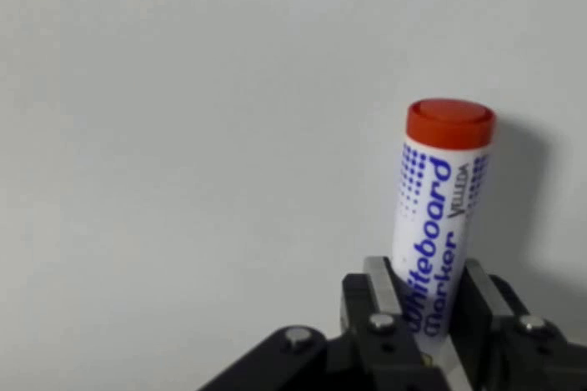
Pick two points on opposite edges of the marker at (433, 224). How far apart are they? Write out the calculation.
Physical size ≈ 1.8 cm
Edge pixels: (394, 219), (467, 230)
Size in pixels = √((467 − 394)² + (230 − 219)²) = 74 px
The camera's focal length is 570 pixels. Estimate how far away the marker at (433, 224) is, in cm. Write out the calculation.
Depth = focal length × physical size / size in pixels = 570 × 1.8 / 74 = 13.9 cm
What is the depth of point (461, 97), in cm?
15.4
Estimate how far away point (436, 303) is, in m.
0.159
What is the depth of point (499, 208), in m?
0.174
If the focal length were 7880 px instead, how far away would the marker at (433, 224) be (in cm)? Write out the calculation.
Depth = focal length × physical size / size in pixels = 7880 × 1.8 / 74 = 191.7 cm
